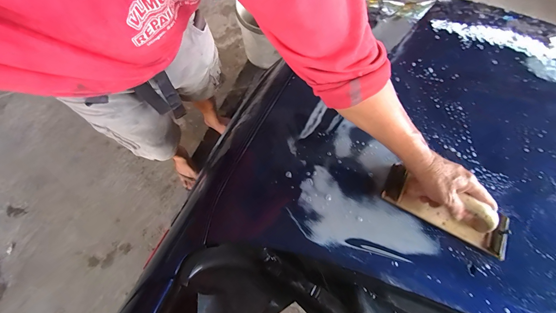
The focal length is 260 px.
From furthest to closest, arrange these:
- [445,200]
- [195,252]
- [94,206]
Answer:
[94,206]
[195,252]
[445,200]

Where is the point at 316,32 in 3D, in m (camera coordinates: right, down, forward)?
(0.041, -0.131, 0.278)

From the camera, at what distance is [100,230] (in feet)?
5.955

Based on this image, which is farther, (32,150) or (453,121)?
(32,150)

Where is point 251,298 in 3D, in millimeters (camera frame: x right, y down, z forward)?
(-45, 241, 451)

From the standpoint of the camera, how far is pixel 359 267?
463 mm

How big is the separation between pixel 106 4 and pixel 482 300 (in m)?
0.664

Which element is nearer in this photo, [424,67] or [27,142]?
[424,67]

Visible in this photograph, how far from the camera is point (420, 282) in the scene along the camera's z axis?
1.517 ft

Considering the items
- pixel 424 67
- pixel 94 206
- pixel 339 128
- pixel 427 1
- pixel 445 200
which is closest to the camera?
pixel 445 200

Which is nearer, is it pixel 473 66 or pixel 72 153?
pixel 473 66

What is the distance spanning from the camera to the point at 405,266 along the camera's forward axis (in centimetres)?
47.0

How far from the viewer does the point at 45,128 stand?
80.49 inches

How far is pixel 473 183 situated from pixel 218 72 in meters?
0.704

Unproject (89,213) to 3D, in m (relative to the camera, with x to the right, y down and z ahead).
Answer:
(-1.303, 0.397, 1.840)

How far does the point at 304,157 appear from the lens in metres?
0.553

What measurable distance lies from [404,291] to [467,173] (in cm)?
23.4

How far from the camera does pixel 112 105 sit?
579mm

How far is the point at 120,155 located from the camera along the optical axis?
6.319ft

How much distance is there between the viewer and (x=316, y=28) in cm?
27.4

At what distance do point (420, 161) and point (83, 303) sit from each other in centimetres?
211.5

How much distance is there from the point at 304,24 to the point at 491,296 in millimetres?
553

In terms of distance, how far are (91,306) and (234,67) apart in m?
1.968
